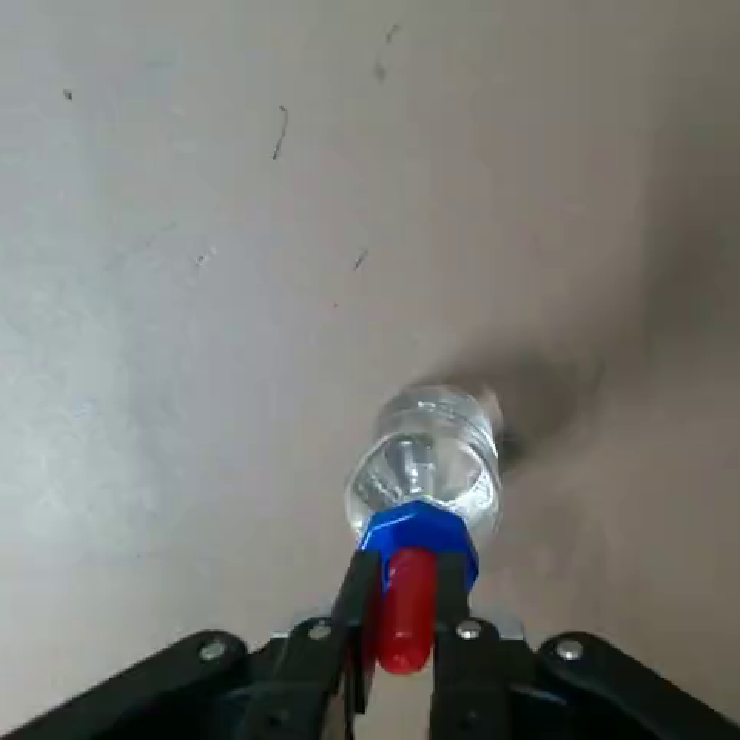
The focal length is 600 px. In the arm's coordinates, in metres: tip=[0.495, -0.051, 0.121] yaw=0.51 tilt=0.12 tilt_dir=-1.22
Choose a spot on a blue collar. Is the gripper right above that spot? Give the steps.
Blue collar: pixel (417, 529)
Going straight down, the gripper lands at: (411, 581)
Error right in the picture ≈ 0.002 m
Error up in the picture ≈ 0.009 m
Picture right, in the arm's axes = (cos(yaw), sin(yaw)) = (cos(0.51), sin(0.51)) = (0.873, 0.488)
Picture up, in the arm's axes = (-sin(yaw), cos(yaw)) = (-0.488, 0.873)
Move = error right × picture right + error up × picture up = 0.002 × (0.873, 0.488) + 0.009 × (-0.488, 0.873) = (-0.003, 0.009) m
Goal = tip + move = (0.495, -0.051) + (-0.003, 0.009) = (0.492, -0.042) m
Length of the move = √((-0.003)² + 0.009²) = 0.009 m
Lined up (within 0.02 m)? 0.009 < 0.02, so yes
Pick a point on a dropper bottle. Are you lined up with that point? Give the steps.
Dropper bottle: pixel (446, 438)
Going straight down, the gripper lands at: (411, 581)
Error right in the picture ≈ 0.008 m
Error up in the picture ≈ 0.017 m
Picture right, in the arm's axes = (cos(yaw), sin(yaw)) = (cos(0.51), sin(0.51)) = (0.873, 0.488)
Picture up, in the arm's axes = (-sin(yaw), cos(yaw)) = (-0.488, 0.873)
Move = error right × picture right + error up × picture up = 0.008 × (0.873, 0.488) + 0.017 × (-0.488, 0.873) = (-0.001, 0.019) m
Goal = tip + move = (0.495, -0.051) + (-0.001, 0.019) = (0.494, -0.032) m
Length of the move = √((-0.001)² + 0.019²) = 0.019 m
Lined up (within 0.02 m)? 0.019 < 0.02, so yes
